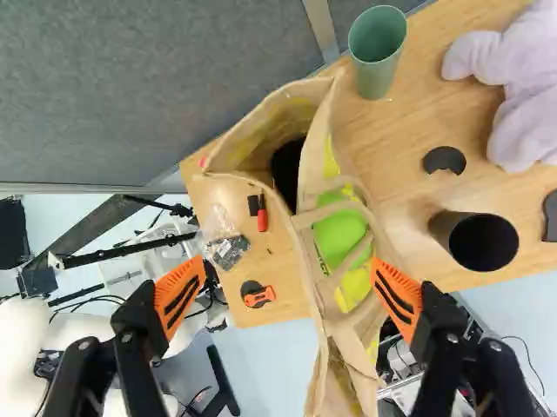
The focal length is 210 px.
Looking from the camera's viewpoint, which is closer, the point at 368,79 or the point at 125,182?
the point at 368,79

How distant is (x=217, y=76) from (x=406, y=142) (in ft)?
1.437

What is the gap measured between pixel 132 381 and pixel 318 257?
0.248 metres

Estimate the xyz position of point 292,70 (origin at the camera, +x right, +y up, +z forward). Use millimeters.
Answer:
(17, 356, 504)

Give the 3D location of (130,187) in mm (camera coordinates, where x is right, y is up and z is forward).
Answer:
(-582, 112, 778)

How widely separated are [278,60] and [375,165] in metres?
0.321

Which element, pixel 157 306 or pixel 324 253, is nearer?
pixel 157 306

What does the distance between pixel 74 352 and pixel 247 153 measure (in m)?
0.297

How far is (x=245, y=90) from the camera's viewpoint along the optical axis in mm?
518

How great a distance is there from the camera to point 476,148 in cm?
41.2

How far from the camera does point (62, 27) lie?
25.4cm

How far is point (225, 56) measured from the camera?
40.0 cm

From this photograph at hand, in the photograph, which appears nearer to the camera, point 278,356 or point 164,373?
point 278,356

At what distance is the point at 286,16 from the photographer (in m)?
0.360

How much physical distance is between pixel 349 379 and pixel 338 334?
0.271ft

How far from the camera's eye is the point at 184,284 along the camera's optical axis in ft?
0.359

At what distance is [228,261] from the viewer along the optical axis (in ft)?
2.109

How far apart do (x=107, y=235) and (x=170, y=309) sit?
93.43 inches

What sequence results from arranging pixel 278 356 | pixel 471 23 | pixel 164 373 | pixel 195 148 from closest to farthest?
pixel 471 23 → pixel 195 148 → pixel 278 356 → pixel 164 373

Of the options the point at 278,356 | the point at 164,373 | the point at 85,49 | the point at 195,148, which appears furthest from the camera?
the point at 164,373

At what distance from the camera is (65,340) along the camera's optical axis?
49.4 cm

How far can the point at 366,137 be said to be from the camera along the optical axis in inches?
19.29

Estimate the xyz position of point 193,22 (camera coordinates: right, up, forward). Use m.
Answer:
(-0.145, 0.307, 0.320)
